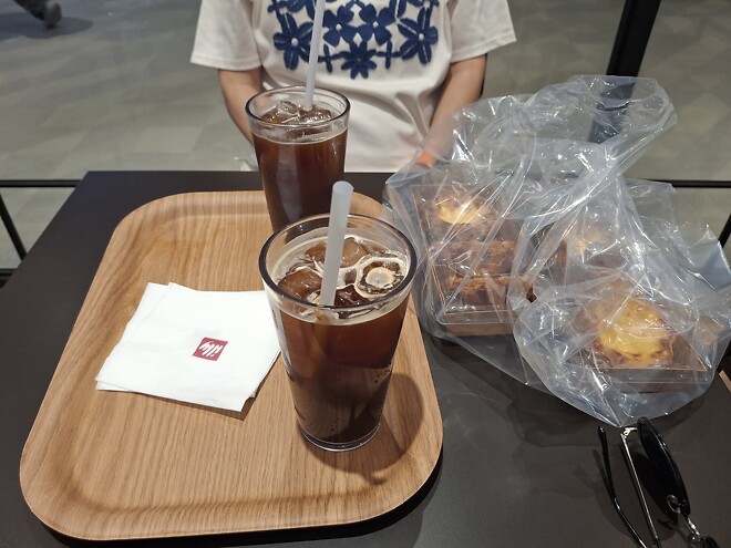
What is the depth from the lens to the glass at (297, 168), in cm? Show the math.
Edge pixels: (279, 88), (279, 230)
True span across the view ≈ 13.6 cm
Apparent span = 230 - 88 = 142 px
Focal length ≈ 530 px
Distance = focal length × true span / apparent span = 530 × 13.6 / 142 = 50.8 cm
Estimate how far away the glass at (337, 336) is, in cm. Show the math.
Edge pixels: (306, 217), (363, 444)
True span across the view ≈ 15.8 cm
Apparent span = √((363 - 306)² + (444 - 217)²) = 234 px
Distance = focal length × true span / apparent span = 530 × 15.8 / 234 = 35.8 cm
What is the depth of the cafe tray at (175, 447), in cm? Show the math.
Edge pixels: (26, 437), (444, 434)
True span across the view ≈ 37.6 cm
Apparent span = √((444 - 26)² + (437 - 434)²) = 418 px
Distance = focal length × true span / apparent span = 530 × 37.6 / 418 = 47.7 cm
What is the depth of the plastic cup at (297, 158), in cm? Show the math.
Edge pixels: (277, 88), (277, 231)
True span across the view ≈ 13.7 cm
Apparent span = 231 - 88 = 143 px
Distance = focal length × true span / apparent span = 530 × 13.7 / 143 = 50.8 cm
